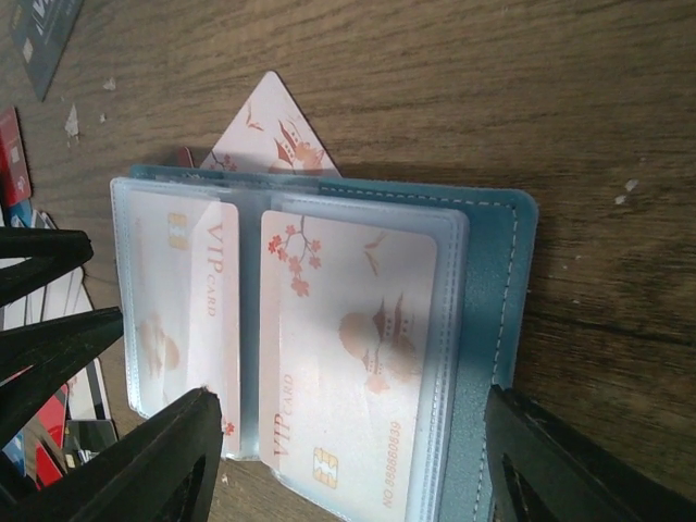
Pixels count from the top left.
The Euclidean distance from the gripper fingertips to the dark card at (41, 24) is 25.2 cm.
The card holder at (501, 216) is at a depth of 8.4 cm.
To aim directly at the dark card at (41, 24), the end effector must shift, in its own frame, up.
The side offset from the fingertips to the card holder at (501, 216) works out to 2.9 cm to the right.
